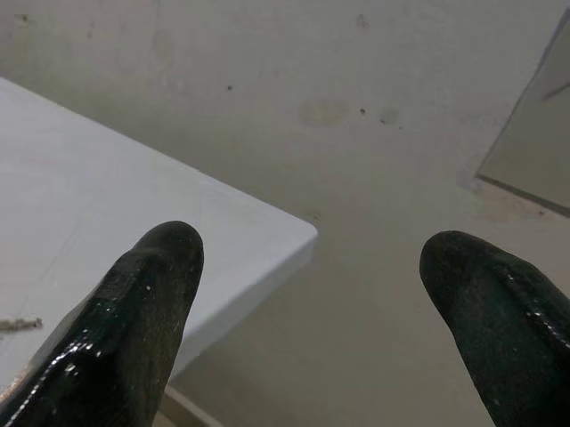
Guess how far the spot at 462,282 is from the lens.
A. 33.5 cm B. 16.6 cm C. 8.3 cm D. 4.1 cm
C
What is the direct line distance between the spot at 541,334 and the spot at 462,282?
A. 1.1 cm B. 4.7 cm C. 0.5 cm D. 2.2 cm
D
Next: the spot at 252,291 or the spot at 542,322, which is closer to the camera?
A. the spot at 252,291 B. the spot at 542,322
B
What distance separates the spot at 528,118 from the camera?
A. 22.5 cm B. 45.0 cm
B
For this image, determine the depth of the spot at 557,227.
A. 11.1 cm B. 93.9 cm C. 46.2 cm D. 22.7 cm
C
